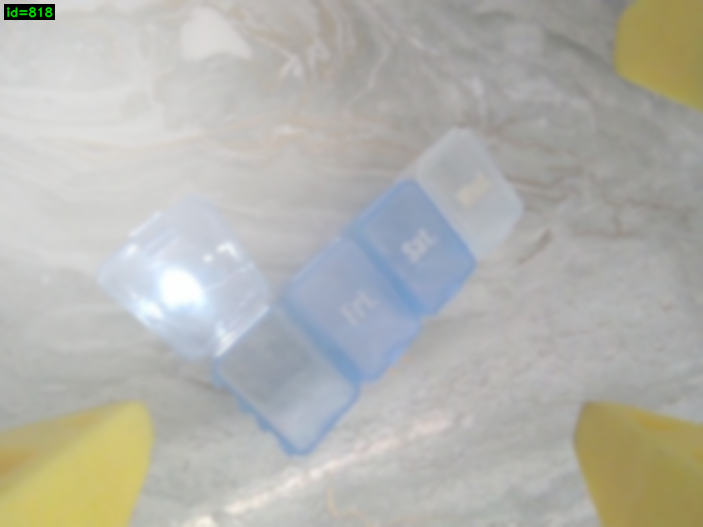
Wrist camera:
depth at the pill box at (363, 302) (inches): 5
